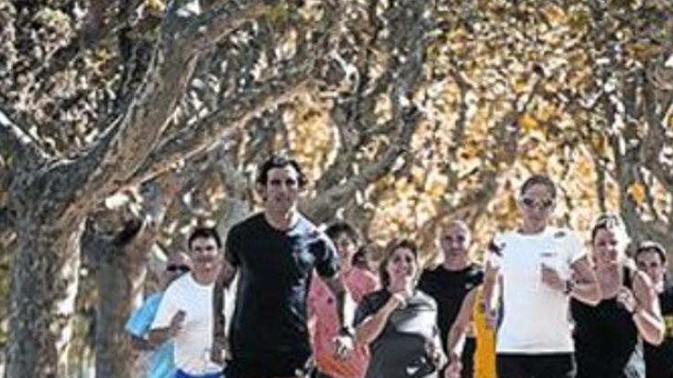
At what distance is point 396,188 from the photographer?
35.1m

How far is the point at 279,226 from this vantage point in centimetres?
1324

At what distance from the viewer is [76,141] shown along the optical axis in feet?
70.3

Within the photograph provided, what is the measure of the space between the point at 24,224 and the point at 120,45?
339 centimetres

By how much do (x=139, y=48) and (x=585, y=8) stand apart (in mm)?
5294

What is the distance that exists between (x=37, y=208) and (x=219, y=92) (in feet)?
21.4

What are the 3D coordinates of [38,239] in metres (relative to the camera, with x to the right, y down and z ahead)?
(-1.90, 0.32, 15.17)

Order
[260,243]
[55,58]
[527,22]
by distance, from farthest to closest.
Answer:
1. [527,22]
2. [55,58]
3. [260,243]

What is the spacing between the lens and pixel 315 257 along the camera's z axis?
13.2 metres

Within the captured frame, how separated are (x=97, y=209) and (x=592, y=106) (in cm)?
944

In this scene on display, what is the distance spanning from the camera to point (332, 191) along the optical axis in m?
23.6

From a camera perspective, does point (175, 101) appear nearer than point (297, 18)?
Yes

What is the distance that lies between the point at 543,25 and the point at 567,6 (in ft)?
9.18

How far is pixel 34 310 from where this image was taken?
15.5 m

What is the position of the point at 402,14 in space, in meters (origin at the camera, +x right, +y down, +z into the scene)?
(0.64, -1.69, 23.03)

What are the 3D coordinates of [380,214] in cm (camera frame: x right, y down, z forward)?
(72, 42, 3846)

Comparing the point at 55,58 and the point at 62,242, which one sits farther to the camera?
the point at 55,58

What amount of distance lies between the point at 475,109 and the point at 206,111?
14580 millimetres

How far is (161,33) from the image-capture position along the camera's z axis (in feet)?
47.4

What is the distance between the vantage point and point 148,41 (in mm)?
17425

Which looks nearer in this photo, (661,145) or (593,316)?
(593,316)

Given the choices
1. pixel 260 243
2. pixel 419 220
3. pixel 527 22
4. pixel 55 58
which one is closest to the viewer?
pixel 260 243

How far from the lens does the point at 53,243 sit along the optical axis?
15.2 m
